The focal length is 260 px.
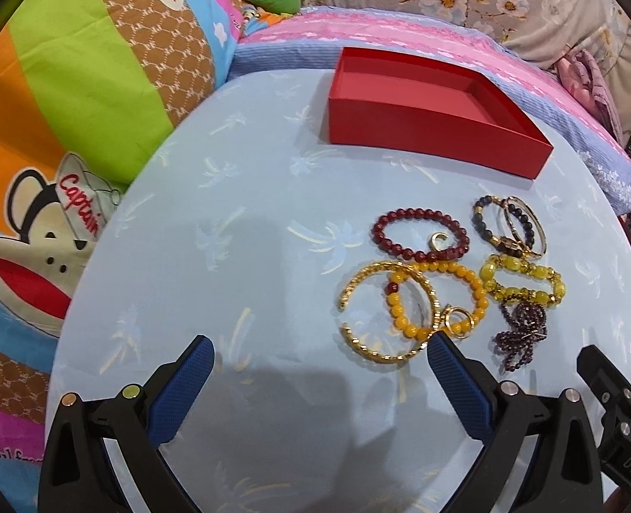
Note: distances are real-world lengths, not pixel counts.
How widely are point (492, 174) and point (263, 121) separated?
10.44 inches

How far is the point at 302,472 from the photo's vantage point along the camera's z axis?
0.095m

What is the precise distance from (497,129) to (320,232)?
0.193 m

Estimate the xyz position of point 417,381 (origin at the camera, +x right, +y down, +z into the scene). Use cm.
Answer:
(5.4, 6.6, 11.9)

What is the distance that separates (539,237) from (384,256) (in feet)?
0.505

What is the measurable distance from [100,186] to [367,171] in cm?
29.3

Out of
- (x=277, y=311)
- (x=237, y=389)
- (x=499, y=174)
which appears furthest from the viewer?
(x=499, y=174)

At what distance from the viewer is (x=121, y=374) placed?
12.0cm

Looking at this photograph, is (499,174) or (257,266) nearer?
(257,266)

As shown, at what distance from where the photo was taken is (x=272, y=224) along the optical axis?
0.184 m

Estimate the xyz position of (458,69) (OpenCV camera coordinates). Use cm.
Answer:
(23.7, -31.2, 30.3)

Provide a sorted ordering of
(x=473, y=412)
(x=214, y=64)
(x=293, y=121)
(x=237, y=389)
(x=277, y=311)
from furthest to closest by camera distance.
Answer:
(x=214, y=64), (x=293, y=121), (x=277, y=311), (x=237, y=389), (x=473, y=412)

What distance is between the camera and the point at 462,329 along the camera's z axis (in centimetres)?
13.1

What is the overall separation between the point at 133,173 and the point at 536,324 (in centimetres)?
40.4

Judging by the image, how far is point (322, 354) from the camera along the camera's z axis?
131 mm

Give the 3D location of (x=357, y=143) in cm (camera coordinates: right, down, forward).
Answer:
(4.0, -10.6, 22.8)

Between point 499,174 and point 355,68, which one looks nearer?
point 499,174

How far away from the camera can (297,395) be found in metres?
0.119

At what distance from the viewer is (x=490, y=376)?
0.222 ft

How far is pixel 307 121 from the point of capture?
274 mm

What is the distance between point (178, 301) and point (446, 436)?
0.176 metres

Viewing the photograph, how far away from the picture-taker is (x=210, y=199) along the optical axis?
0.203m

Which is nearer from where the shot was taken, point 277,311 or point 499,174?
point 277,311
